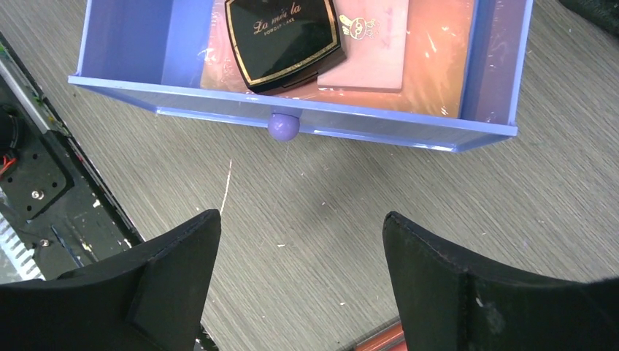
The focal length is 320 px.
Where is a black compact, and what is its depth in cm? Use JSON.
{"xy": [282, 31], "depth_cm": 18.4}
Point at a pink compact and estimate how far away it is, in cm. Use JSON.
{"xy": [370, 18], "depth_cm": 19.8}
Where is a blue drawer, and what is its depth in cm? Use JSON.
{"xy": [144, 36], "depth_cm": 21.7}
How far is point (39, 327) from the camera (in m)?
0.05
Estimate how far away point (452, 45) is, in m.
0.19
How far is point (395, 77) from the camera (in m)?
0.19
